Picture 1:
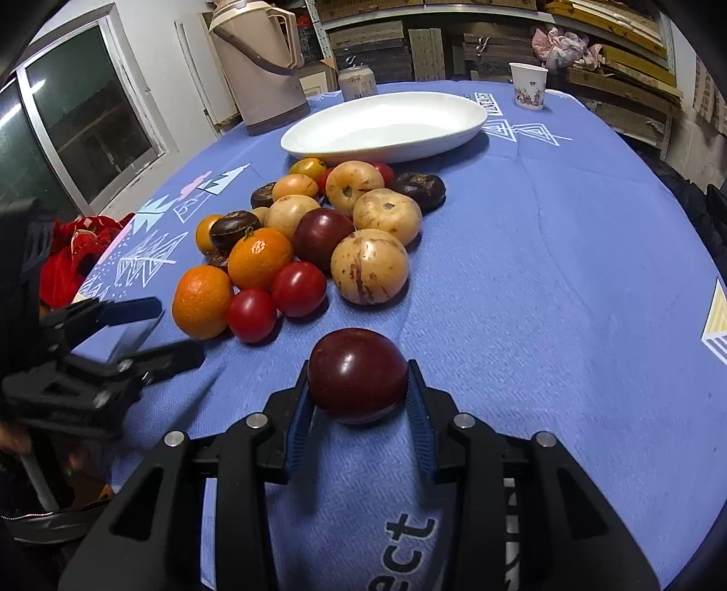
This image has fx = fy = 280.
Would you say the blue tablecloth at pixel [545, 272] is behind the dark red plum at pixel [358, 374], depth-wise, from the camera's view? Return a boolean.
true
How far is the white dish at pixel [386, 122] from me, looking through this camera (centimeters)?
34.4
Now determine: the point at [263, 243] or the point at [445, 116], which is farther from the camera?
point at [445, 116]
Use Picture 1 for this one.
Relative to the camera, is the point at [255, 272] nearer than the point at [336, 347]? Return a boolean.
false
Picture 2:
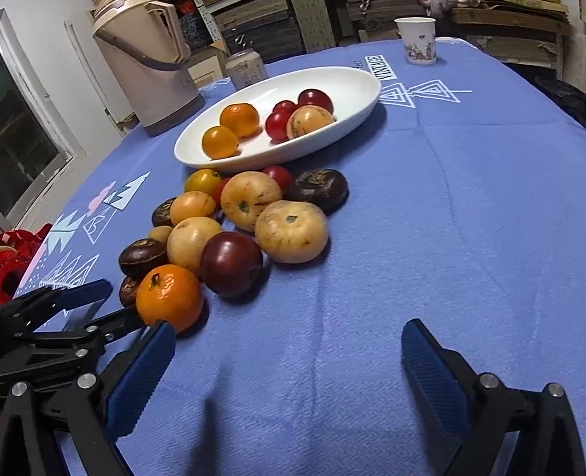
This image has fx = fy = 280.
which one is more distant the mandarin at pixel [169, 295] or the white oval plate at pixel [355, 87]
white oval plate
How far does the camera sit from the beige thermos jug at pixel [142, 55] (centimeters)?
39.0
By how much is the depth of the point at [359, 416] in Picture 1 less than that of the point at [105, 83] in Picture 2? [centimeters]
107.6
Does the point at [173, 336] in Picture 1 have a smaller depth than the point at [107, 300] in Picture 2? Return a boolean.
true
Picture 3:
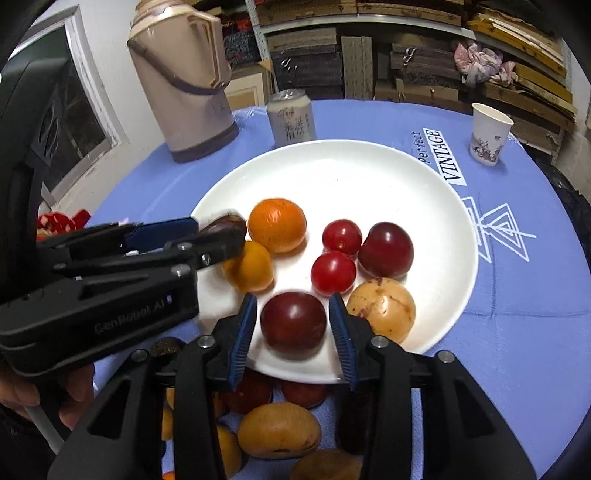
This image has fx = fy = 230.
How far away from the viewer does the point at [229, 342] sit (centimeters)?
7.8
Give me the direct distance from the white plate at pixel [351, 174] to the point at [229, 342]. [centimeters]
22.5
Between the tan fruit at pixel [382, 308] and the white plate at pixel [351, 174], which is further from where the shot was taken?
white plate
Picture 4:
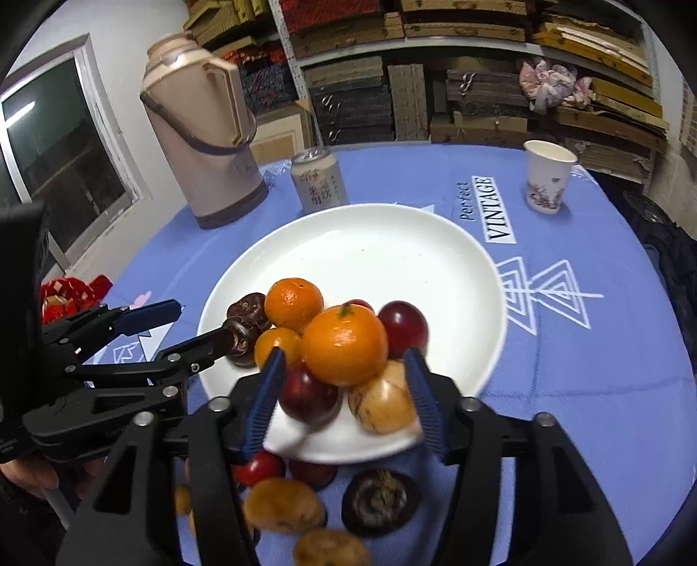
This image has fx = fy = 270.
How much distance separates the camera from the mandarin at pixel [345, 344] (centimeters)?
12.7
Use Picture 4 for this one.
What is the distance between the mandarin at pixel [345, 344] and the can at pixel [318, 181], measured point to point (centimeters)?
24.7
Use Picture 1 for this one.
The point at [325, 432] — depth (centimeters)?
11.8
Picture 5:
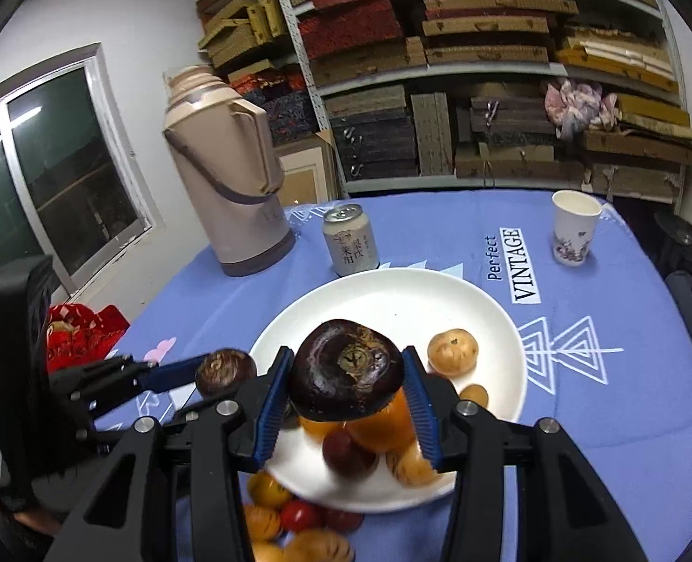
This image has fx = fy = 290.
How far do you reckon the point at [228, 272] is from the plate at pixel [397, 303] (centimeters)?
33.7
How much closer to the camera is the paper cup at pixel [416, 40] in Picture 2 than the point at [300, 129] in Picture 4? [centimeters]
80.2
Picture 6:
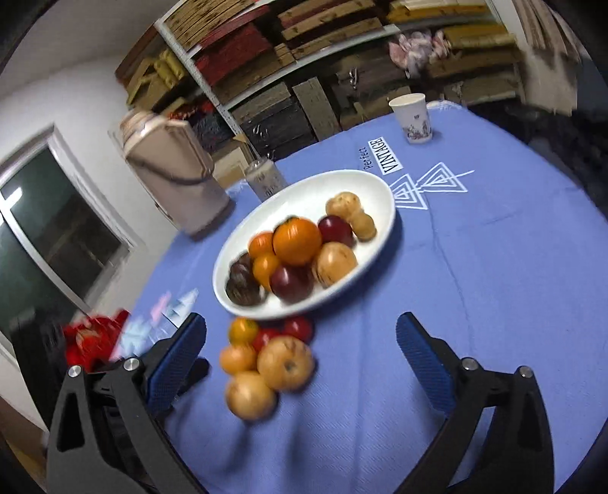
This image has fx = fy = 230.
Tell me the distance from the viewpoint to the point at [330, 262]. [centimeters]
20.6
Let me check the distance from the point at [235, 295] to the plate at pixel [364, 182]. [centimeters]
22.0
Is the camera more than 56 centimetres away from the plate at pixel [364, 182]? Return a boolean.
false
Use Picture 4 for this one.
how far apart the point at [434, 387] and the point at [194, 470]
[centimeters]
7.5
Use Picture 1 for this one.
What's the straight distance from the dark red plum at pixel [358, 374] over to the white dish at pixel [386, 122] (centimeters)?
37.9
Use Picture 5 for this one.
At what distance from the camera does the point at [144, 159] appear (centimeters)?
106.8
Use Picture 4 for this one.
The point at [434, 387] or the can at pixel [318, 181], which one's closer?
point at [434, 387]
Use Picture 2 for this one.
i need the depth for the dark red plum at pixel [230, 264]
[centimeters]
15.5
